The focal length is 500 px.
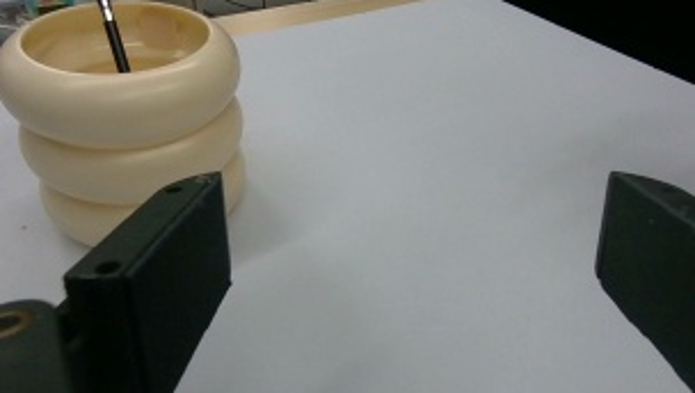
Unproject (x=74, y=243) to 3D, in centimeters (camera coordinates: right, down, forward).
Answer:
(-13.9, 2.4, 26.3)

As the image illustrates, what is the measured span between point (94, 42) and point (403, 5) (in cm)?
39.4

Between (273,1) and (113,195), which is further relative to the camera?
(273,1)

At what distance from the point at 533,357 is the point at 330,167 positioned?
167 millimetres

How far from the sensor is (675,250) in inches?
3.04

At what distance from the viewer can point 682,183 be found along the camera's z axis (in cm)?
35.1

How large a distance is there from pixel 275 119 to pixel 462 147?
0.139 metres

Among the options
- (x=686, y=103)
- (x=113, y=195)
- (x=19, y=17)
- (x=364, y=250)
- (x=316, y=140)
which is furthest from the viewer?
(x=19, y=17)

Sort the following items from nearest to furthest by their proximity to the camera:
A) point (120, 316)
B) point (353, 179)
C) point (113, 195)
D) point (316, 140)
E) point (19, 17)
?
point (120, 316) < point (113, 195) < point (353, 179) < point (316, 140) < point (19, 17)

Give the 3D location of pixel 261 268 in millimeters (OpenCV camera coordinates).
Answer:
(-43, 37, 261)

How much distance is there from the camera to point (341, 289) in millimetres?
255

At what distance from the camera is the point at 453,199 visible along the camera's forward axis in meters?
0.315

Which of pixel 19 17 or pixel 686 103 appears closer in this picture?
pixel 686 103

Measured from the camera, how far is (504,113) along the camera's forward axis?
1.325 feet

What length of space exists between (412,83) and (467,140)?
0.088m

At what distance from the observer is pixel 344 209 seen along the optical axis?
0.300 m

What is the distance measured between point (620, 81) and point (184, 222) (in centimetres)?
50.1

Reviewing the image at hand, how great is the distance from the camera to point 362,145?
35.2cm

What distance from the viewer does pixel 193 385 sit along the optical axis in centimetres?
21.2

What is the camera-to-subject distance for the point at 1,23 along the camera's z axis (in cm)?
185.1

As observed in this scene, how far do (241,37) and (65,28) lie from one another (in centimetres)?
23.3

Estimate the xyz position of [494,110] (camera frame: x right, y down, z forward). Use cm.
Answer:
(12.4, -7.2, 40.7)

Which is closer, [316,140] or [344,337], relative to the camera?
[344,337]
